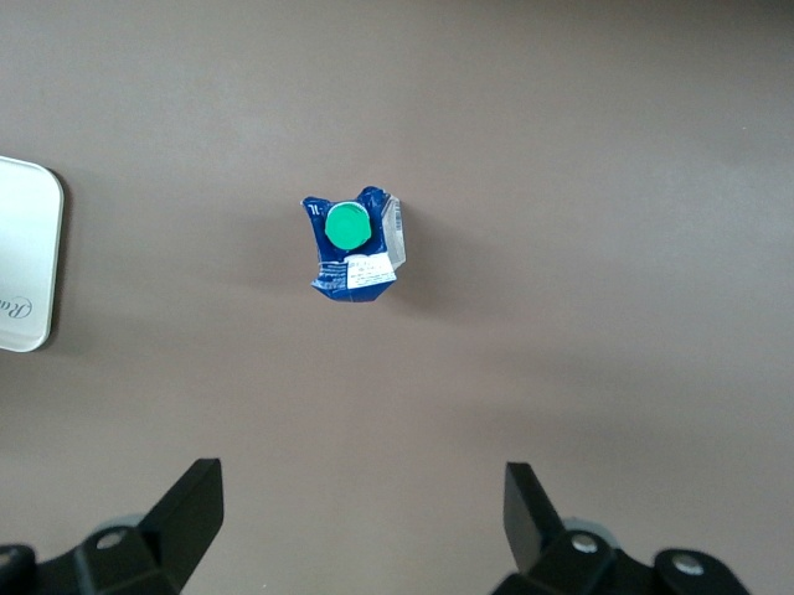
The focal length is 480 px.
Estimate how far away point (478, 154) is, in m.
0.52
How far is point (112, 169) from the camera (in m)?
0.54
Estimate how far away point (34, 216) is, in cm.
53.6
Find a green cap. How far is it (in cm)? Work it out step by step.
Pixel: (349, 228)
Endpoints: (348, 202), (348, 249)
Size in the image = 249 - 202 = 47 px
Physical size ≈ 3.3 cm
Depth = focal length × physical size / size in the image = 480 × 3.3 / 47 = 33.7 cm
